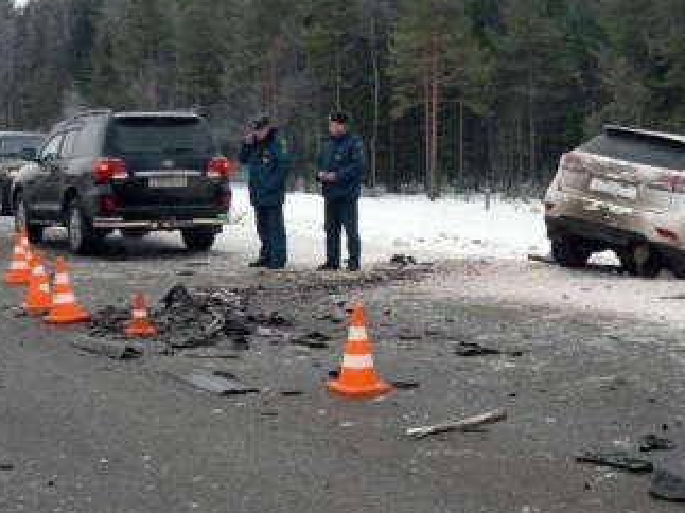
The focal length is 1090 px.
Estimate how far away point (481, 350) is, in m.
8.832
